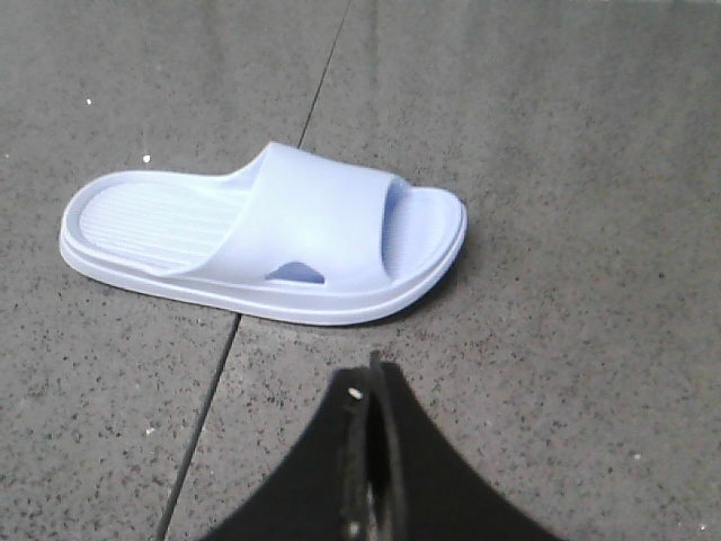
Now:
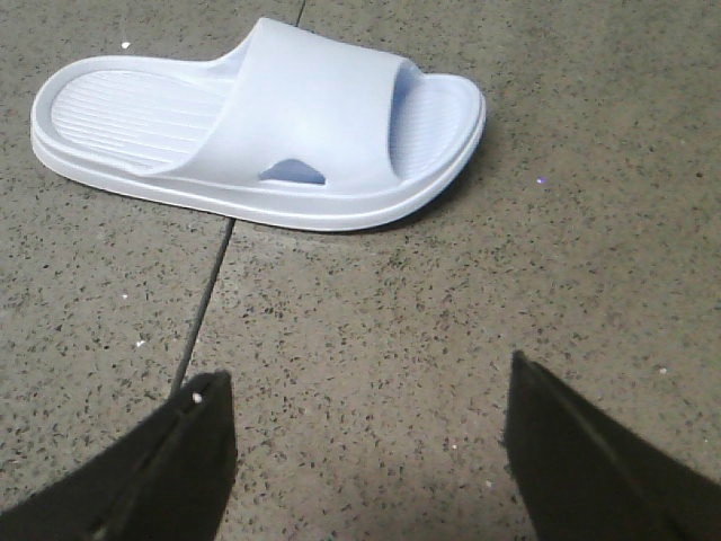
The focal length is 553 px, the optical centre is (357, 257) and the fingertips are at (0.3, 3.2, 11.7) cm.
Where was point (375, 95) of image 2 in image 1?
[369, 206]
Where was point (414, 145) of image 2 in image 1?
[404, 249]
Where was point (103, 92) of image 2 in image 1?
[127, 202]
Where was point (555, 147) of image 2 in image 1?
[531, 249]
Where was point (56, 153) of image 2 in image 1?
[82, 256]
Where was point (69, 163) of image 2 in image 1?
[93, 265]
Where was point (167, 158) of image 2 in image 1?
[184, 260]
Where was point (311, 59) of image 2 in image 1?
[314, 177]
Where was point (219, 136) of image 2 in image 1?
[231, 241]
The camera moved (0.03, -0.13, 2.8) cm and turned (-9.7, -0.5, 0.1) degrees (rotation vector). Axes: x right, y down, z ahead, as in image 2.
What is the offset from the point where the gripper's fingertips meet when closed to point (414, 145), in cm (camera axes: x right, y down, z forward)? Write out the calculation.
Same point in image 1: (404, 249)
Lens distortion: small
With the camera's turn undone = (404, 249) rotated by (9.7, 0.5, -0.1) degrees = (410, 154)
Shift in y = 154 - 145 = 9 px, too small to triangulate
Depth ≈ 27.9 cm
Right of the camera = (x - centre x) · depth / focal length = (414 - 357) · 27.9 / 553 = 2.9 cm
Down from the camera = (y - centre y) · depth / focal length = (145 - 257) · 27.9 / 553 = -5.7 cm
Offset = (right, down, depth) - fingertips = (2.9, -5.7, 27.9) - (0.3, 3.2, 11.7) = (2.6, -8.9, 16.2) cm
Between the fingers? no
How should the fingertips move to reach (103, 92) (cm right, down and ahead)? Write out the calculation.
Same point in image 1: (127, 202)
Lens distortion: small
With the camera's turn undone = (127, 202) rotated by (9.7, 0.5, -0.1) degrees = (125, 106)
Shift in x = 125 - 103 = 22 px
Pixels from centre = 125 - 357 = -232 px
Depth = (focal length · move right - pixels from centre · move ahead) / shift = (553 · 0.03 - (-232) · 2.8) / 22 = (16.59 - (-649.6)) / 22 = 666.19 / 22 = 30.3 cm
Right of the camera ≈ -13.7 cm
Down from the camera ≈ -8.9 cm
Offset = (right, down, depth) - fingertips = (-13.7, -8.9, 30.3) - (0.3, 3.2, 11.7) = (-14.0, -12.1, 18.6) cm
Between the fingers? no
